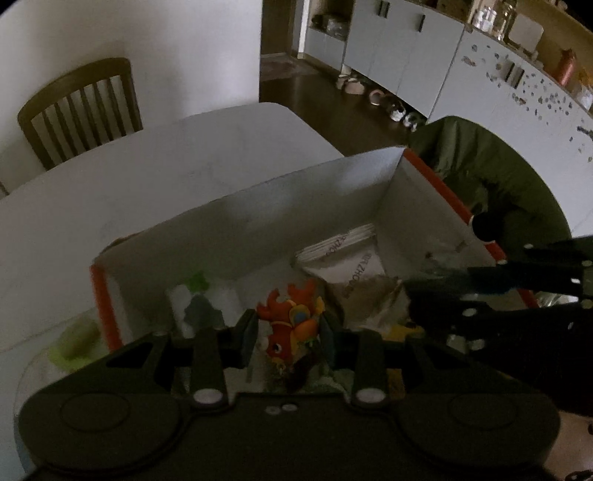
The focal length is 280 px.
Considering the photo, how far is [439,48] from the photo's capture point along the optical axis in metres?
1.185

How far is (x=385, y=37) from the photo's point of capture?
1465 mm

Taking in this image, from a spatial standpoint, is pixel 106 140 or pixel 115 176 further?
pixel 106 140

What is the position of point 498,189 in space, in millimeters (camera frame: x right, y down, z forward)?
(430, -120, 445)

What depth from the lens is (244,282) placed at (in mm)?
248

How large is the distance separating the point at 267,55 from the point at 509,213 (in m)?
2.754

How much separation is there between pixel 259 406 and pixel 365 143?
178.1 cm

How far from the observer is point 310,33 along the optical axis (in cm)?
207.2

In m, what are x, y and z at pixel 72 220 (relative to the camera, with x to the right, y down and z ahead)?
(-0.282, -0.034, 0.269)

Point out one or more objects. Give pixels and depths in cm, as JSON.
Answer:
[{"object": "white table", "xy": [148, 178], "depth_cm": 31.4}, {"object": "wooden chair", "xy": [82, 107], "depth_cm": 63.8}, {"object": "white cardboard box", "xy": [259, 226], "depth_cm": 21.1}, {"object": "printed paper packet", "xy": [352, 266], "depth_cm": 22.4}, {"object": "dark green jacket", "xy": [489, 178], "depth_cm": 45.6}, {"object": "orange-red plush toy", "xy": [293, 326], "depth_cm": 12.6}]

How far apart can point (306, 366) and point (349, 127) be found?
179.3 cm

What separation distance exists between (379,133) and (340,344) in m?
1.901

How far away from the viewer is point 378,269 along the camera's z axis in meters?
0.224

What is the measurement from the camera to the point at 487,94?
3.553 ft

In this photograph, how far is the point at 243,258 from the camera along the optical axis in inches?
9.07

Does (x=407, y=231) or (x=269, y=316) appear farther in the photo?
(x=407, y=231)

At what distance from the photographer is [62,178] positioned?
1.002 feet

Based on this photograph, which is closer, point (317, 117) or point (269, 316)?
point (269, 316)
